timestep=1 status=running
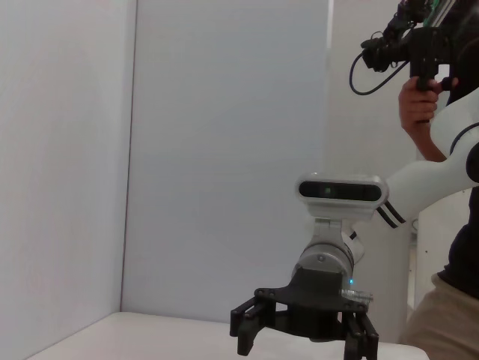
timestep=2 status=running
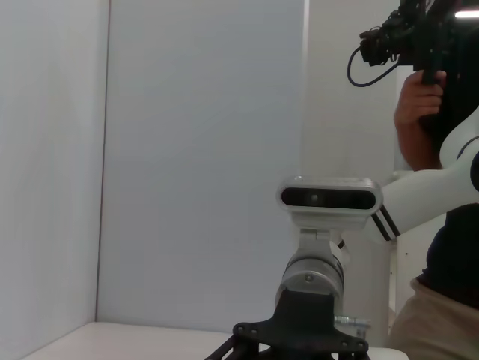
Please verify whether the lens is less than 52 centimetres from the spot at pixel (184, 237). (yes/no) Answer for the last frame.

No.

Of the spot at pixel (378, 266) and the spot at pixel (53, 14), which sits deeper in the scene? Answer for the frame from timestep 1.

The spot at pixel (378, 266).

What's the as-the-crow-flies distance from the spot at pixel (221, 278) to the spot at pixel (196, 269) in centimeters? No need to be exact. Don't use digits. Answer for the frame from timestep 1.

Five centimetres.

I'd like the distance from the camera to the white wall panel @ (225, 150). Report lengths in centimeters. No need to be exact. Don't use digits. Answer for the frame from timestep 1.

Eighty-seven centimetres.

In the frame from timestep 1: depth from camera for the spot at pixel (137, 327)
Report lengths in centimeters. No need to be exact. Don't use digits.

Eighty-three centimetres.

